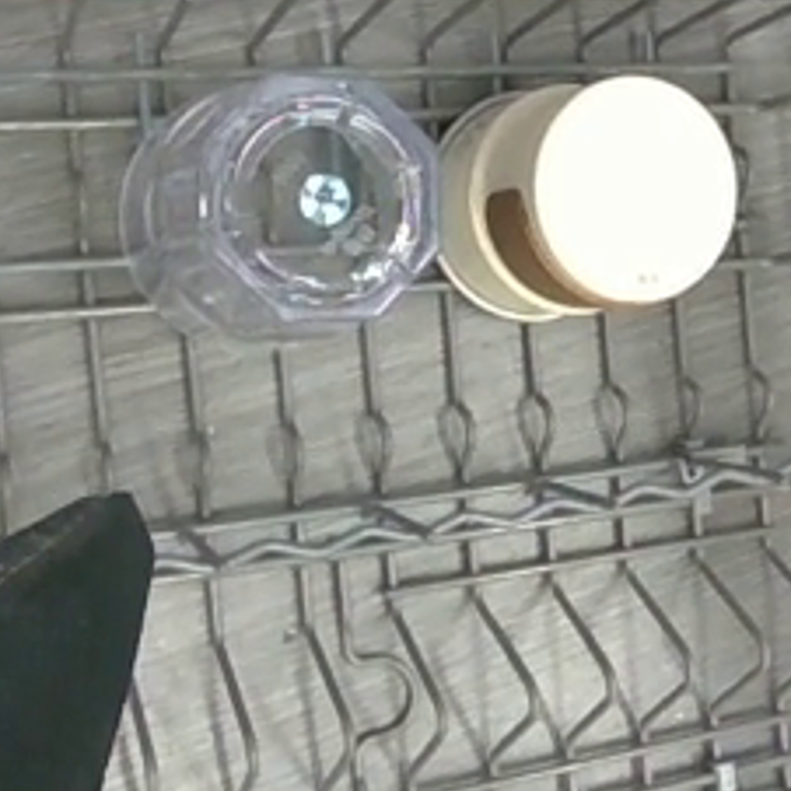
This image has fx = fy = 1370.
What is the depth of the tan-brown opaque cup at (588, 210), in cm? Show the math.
True size ≈ 6.2 cm
Endpoints: (572, 87), (601, 309)
Apparent size = √((601 − 572)² + (309 − 87)²) = 224 px
Depth = focal length × true size / apparent size = 1370 × 6.2 / 224 = 37.9 cm
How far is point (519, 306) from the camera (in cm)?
43.6
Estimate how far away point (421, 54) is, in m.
0.46
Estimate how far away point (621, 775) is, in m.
0.49
